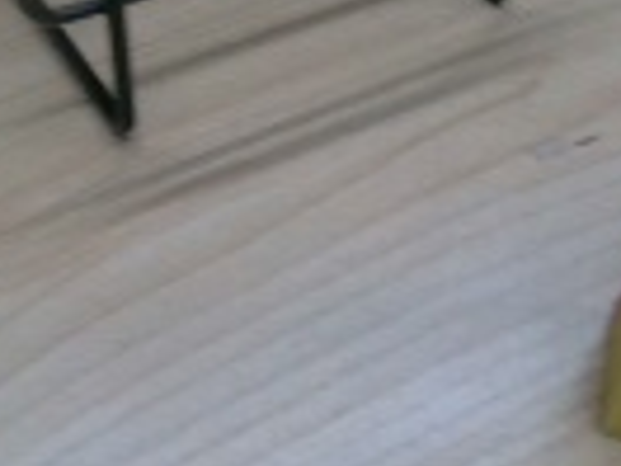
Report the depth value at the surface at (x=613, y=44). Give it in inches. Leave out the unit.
10.5
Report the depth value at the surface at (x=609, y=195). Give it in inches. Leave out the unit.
9.1
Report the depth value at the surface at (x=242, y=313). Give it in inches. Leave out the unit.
7.9
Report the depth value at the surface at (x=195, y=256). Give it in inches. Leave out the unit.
8.2
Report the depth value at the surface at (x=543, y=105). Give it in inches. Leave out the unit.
9.8
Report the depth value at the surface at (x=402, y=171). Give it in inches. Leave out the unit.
9.1
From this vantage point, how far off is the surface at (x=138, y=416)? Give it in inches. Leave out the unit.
7.2
